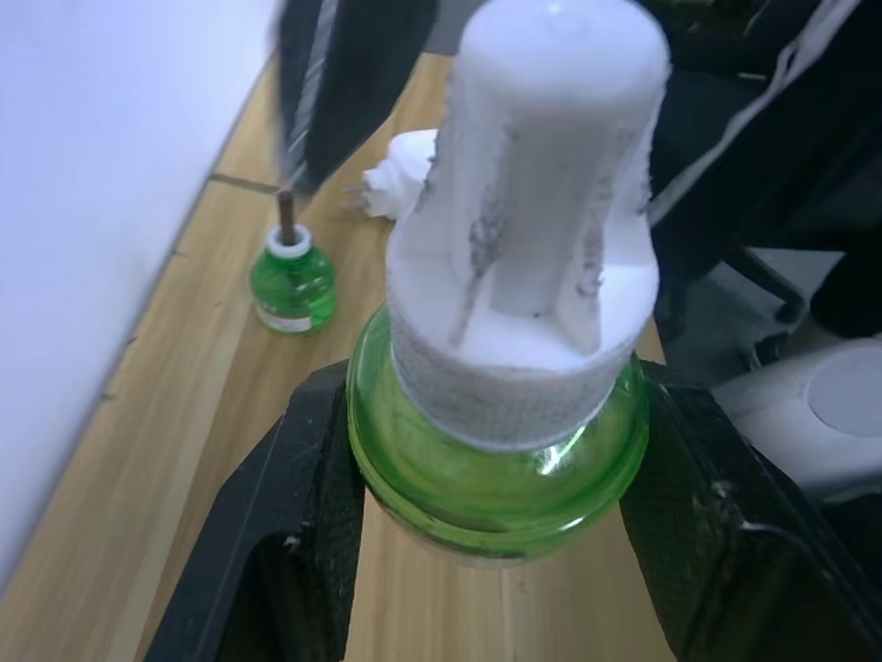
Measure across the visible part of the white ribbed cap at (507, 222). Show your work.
True size ~ 2.6 cm
Opposite edges: (407, 217), (647, 229)
Apparent size = sqrt((647 - 407)**2 + (229 - 217)**2) = 240 px
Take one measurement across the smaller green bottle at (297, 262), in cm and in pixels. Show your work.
True size ~ 3.8 cm
Opposite edges: (255, 262), (330, 262)
Apparent size = 330 - 255 = 75 px
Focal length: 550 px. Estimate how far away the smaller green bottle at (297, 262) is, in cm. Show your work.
Distance from the camera = focal length * true size / apparent size = 550 * 3.8 / 75 = 27.9 cm
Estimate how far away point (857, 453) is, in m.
0.291
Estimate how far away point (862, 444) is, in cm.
29.0
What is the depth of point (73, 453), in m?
0.267
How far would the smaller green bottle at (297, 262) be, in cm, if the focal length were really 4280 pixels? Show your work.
Distance from the camera = focal length * true size / apparent size = 4280 * 3.8 / 75 = 216.9 cm
